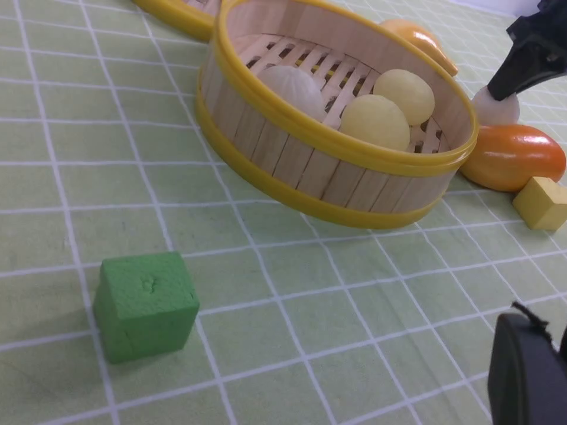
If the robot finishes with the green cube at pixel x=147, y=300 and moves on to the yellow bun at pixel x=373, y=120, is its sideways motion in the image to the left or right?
right

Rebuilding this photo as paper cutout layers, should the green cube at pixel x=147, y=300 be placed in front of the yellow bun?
yes

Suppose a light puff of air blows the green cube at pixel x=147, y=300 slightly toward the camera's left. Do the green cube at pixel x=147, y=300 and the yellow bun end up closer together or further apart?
further apart

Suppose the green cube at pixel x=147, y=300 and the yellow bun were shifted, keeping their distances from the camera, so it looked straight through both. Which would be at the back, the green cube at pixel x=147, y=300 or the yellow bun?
the yellow bun

